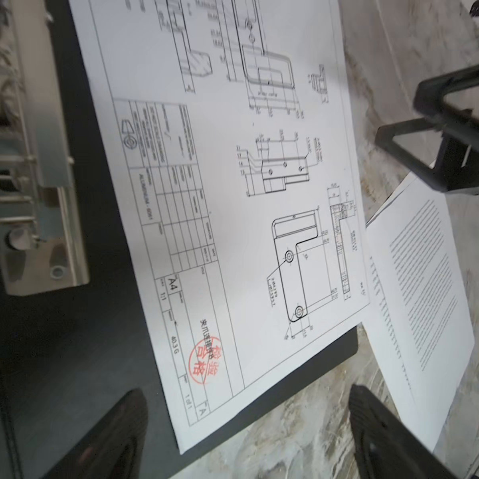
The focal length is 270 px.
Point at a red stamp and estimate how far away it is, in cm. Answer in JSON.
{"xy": [204, 360], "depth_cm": 15.1}
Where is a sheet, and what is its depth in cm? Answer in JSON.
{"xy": [423, 341], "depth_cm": 32.7}
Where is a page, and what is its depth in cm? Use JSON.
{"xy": [218, 80], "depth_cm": 16.2}
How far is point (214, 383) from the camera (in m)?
0.154
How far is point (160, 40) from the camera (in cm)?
14.1
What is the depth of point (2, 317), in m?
0.101
